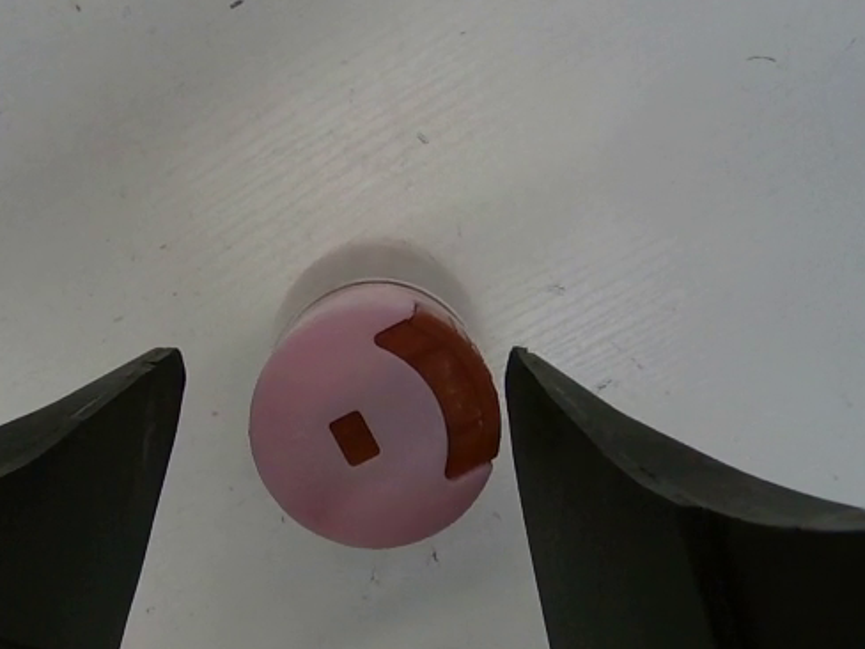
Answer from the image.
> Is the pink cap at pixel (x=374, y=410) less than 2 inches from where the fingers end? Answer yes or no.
Yes.
